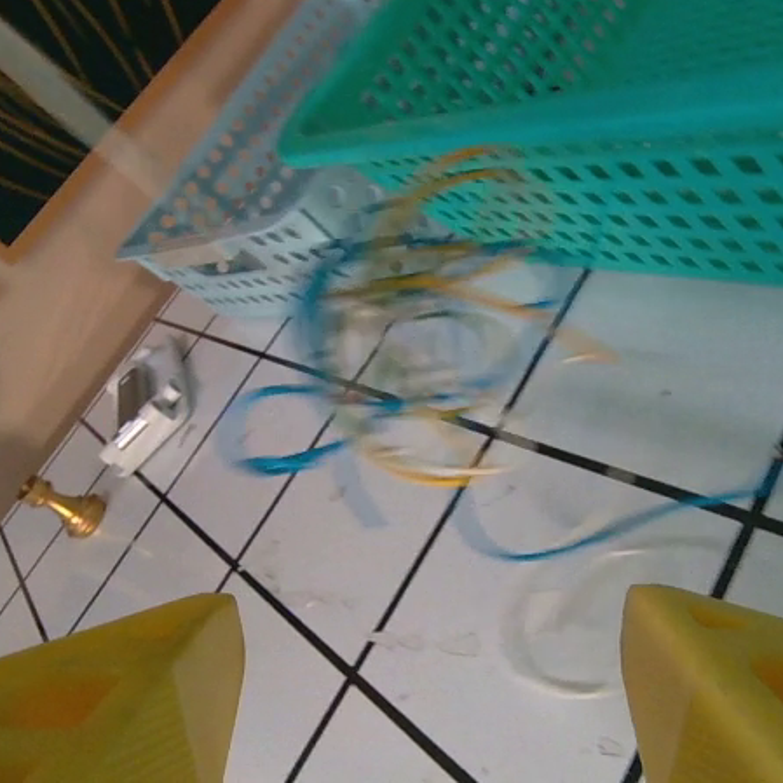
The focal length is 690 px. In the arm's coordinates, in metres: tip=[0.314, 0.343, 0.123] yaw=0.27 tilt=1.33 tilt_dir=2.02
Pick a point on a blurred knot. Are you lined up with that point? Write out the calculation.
Blurred knot: at (394, 365)
Going straight down, the gripper lands: below the image
Gap right in the image ≈ -0.087 m
Gap up in the image ≈ 0.194 m
Image right, in the arm's axes = (cos(yaw), sin(yaw)) = (cos(0.27), sin(0.27)) = (0.964, 0.267)
Image up, in the arm's axes = (-sin(yaw), cos(yaw)) = (-0.267, 0.964)
Move = gap right × image right + gap up × image up = -0.087 × (0.964, 0.267) + 0.194 × (-0.267, 0.964) = (-0.136, 0.164) m
Target = tip + move = (0.314, 0.343) + (-0.136, 0.164) = (0.178, 0.507) m
Distance to move = √((-0.136)² + 0.164²) = 0.213 m
Lined up (within 0.02 m)? 0.213 ≥ 0.02, so no
